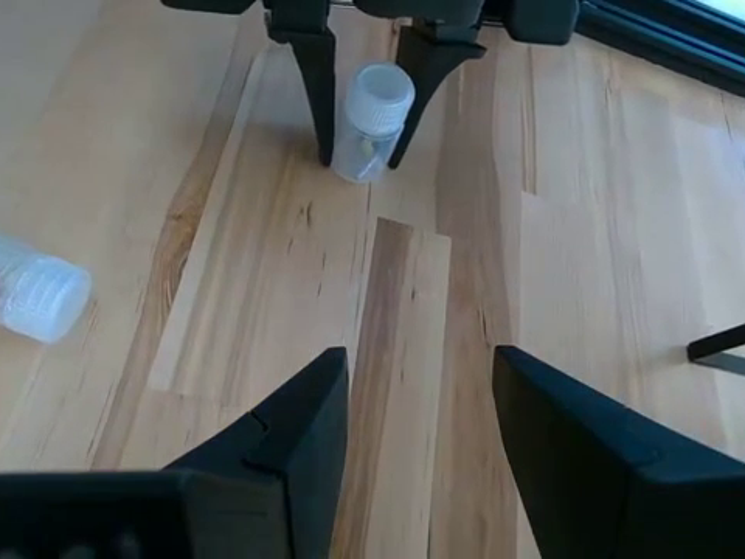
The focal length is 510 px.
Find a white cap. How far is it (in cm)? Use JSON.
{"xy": [382, 90], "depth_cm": 22.3}
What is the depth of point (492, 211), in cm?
30.7
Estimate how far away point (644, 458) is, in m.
0.061
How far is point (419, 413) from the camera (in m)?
0.243
